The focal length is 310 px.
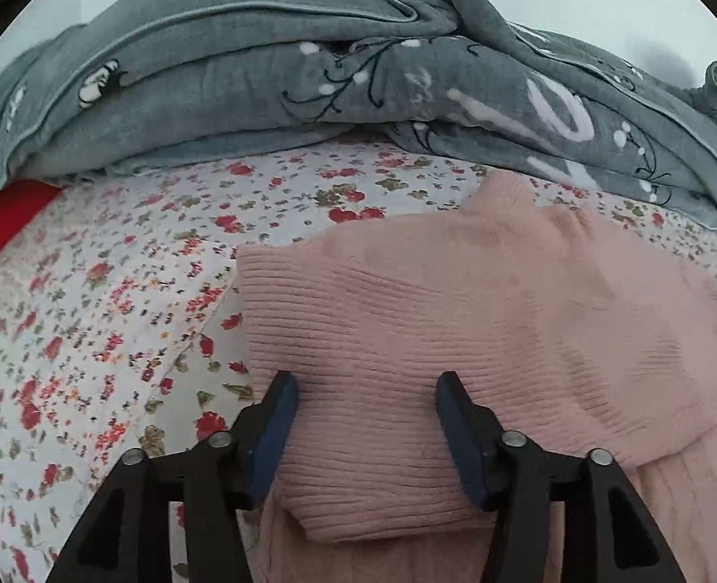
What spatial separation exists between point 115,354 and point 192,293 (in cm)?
5.8

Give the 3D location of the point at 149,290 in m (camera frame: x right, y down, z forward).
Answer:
(-0.128, -0.002, 0.162)

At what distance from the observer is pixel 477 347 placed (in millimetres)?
120

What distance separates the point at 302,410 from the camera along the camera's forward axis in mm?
102

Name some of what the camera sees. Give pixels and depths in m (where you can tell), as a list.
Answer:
- pink sweater [473,311]: 0.136 m
- floral bedsheet [91,332]
- grey quilt [269,72]: 0.239 m

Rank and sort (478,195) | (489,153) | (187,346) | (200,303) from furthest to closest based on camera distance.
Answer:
(489,153), (478,195), (200,303), (187,346)

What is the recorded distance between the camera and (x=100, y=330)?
0.140 m

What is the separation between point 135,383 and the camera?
117 mm

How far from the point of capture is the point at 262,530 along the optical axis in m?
0.079

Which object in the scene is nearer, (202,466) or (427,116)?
(202,466)

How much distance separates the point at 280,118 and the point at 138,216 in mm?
173

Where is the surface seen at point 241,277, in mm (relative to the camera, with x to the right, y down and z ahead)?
(-50, -6, 129)

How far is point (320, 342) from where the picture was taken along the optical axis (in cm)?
11.5

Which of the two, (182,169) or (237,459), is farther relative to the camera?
(182,169)

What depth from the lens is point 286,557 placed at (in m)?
0.069

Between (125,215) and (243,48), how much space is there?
0.201 metres

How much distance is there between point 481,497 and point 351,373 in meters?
0.063

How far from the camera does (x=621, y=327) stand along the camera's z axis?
0.415ft
